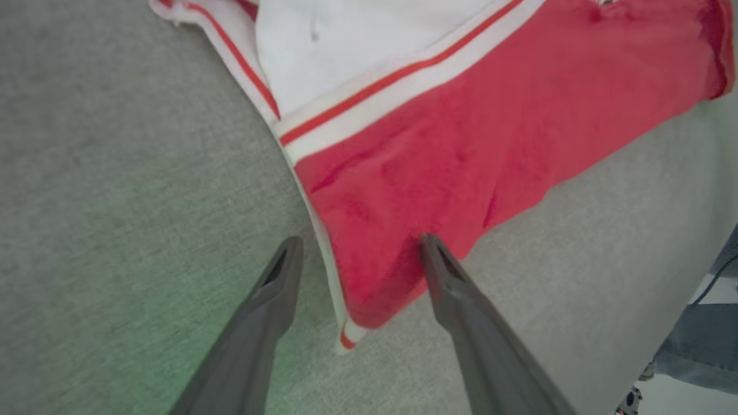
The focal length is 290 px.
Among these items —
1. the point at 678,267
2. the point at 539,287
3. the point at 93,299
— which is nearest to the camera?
the point at 93,299

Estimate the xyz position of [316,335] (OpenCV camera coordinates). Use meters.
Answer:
(-0.024, 0.058, 0.135)

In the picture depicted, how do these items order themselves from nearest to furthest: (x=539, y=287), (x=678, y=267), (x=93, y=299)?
(x=93, y=299) < (x=539, y=287) < (x=678, y=267)

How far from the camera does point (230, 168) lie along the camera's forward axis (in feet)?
0.439

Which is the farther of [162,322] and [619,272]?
[619,272]

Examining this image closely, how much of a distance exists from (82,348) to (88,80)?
0.374 feet

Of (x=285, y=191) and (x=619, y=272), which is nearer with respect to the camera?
(x=285, y=191)

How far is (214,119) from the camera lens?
13.5 centimetres

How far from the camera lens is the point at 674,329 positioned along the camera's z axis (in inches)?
9.35

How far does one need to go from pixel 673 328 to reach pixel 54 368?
1.298ft

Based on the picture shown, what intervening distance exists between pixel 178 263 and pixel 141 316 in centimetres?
2.4

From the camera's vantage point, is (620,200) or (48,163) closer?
(48,163)

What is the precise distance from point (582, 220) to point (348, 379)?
17.4 centimetres

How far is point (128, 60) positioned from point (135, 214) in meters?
0.072

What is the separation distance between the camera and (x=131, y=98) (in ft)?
0.415

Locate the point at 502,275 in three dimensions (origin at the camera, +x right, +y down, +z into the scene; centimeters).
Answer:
(7.4, 3.8, 16.8)

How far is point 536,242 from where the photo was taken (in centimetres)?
17.7

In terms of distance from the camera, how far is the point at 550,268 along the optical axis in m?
0.180

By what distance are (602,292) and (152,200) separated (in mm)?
265

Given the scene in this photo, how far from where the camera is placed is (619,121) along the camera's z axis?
0.187 metres

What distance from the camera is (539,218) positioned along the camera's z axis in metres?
0.179

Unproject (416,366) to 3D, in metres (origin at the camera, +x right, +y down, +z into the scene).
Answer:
(0.023, 0.078, 0.148)

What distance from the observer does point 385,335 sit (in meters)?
0.144
